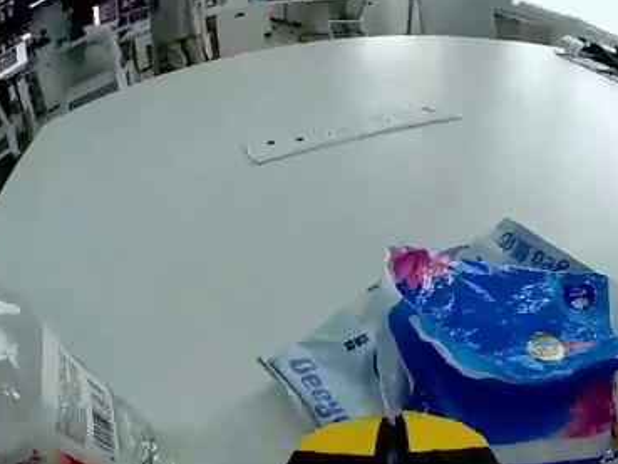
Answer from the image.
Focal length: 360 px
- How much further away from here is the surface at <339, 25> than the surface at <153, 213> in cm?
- 232.6 cm
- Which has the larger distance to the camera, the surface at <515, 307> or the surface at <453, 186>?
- The surface at <453, 186>
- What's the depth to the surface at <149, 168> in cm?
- 40.2 cm
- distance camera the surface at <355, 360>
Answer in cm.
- 18.4 cm
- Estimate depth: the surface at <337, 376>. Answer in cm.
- 17.7 cm
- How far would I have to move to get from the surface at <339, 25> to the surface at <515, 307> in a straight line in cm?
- 309.4 cm
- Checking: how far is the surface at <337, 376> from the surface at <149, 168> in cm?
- 34.6 cm
